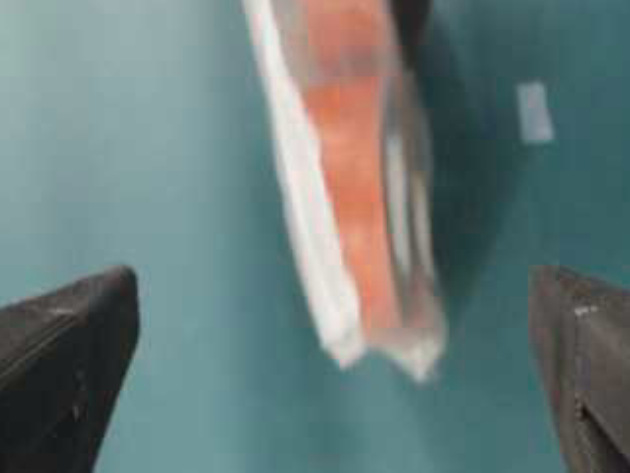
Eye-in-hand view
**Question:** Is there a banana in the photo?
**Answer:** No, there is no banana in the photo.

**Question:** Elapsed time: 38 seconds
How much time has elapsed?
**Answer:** The elapsed time is 38 seconds.

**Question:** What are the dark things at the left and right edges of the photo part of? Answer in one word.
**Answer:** Gripper

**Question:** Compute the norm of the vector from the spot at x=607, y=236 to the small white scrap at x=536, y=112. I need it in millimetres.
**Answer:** 44 mm

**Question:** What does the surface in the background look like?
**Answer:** It is a plain, smooth-looking blue-green surface.

